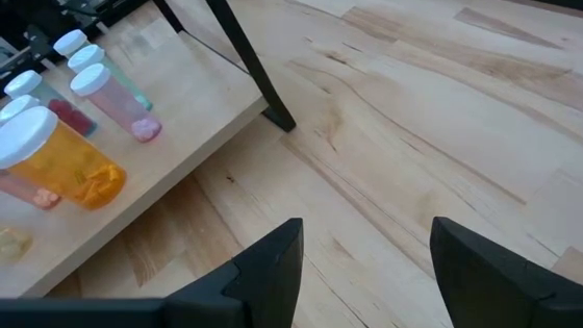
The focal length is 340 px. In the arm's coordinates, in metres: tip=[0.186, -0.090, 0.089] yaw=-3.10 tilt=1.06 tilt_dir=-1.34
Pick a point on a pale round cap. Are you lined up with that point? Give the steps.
Pale round cap: pixel (89, 56)
Spot straight below the gripper: (414, 317)
Error right in the image ≈ -0.204 m
Error up in the image ≈ 0.177 m
Image right, in the arm's axes = (cos(yaw), sin(yaw)) = (cos(-3.10), sin(-3.10)) = (-0.999, -0.042)
Image up, in the arm's axes = (-sin(yaw), cos(yaw)) = (0.042, -0.999)
Move = error right · image right + error up · image up = -0.204 · (-0.999, -0.042) + 0.177 · (0.042, -0.999) = (0.211, -0.168) m
New position = tip + move = (0.186, -0.090) + (0.211, -0.168) = (0.397, -0.258) m
Length of the move = √(0.211² + (-0.168)²) = 0.270 m
Lined up (within 0.02 m)? 0.270 ≥ 0.02, so no
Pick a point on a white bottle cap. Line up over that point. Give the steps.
White bottle cap: pixel (89, 80)
Spot straight below the gripper: (414, 317)
Error right in the image ≈ -0.187 m
Error up in the image ≈ 0.144 m
Image right, in the arm's axes = (cos(yaw), sin(yaw)) = (cos(-3.10), sin(-3.10)) = (-0.999, -0.042)
Image up, in the arm's axes = (-sin(yaw), cos(yaw)) = (0.042, -0.999)
Move = error right · image right + error up · image up = -0.187 · (-0.999, -0.042) + 0.144 · (0.042, -0.999) = (0.193, -0.136) m
New position = tip + move = (0.186, -0.090) + (0.193, -0.136) = (0.379, -0.226) m
Length of the move = √(0.193² + (-0.136)²) = 0.236 m
Lined up to begin with (within 0.02 m)? 0.236 ≥ 0.02, so no
